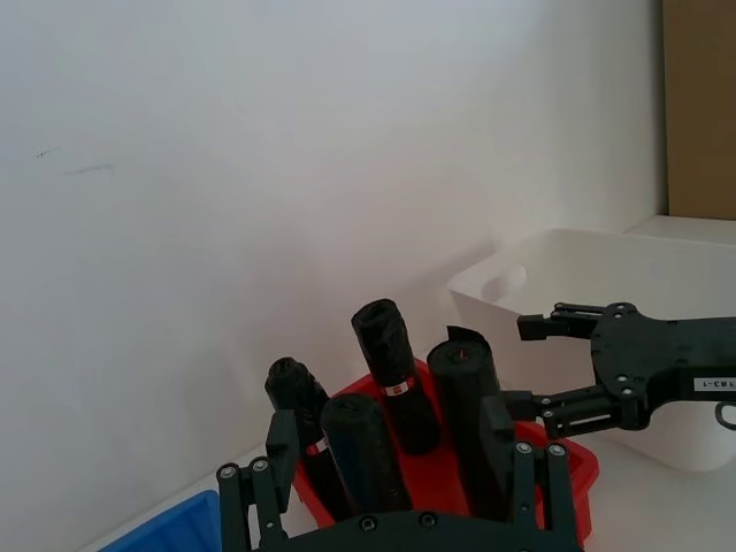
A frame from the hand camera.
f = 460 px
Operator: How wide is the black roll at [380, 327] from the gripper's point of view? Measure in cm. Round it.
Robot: approximately 4 centimeters
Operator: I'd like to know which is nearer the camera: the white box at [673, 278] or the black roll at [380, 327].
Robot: the black roll
